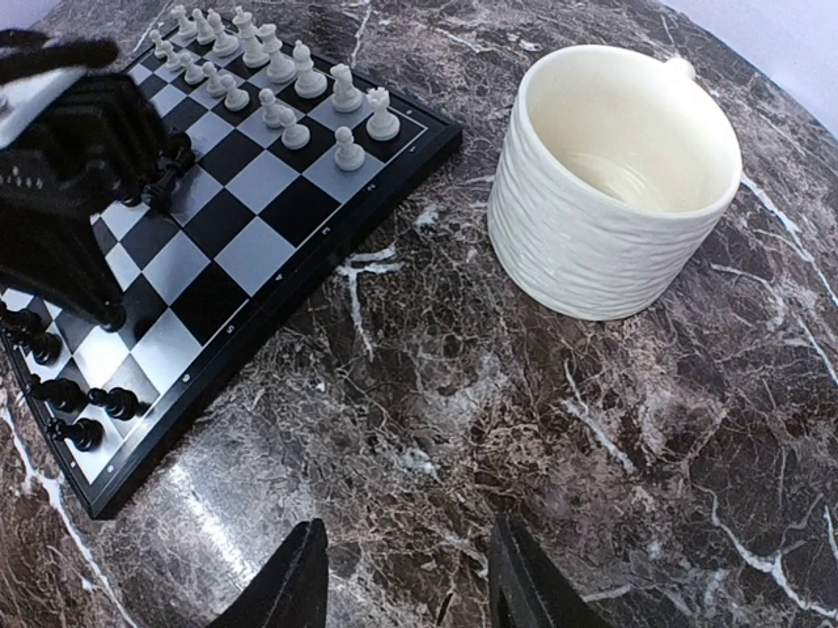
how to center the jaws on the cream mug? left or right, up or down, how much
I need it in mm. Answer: 101 to the right; 64 up
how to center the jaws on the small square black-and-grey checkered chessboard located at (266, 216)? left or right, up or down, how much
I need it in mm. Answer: 72 to the left; 39 up
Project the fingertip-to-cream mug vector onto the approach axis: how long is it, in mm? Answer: 143
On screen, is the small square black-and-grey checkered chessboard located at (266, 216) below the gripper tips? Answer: no
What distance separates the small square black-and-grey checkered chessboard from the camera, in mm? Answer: 217
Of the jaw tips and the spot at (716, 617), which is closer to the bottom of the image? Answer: the spot at (716, 617)
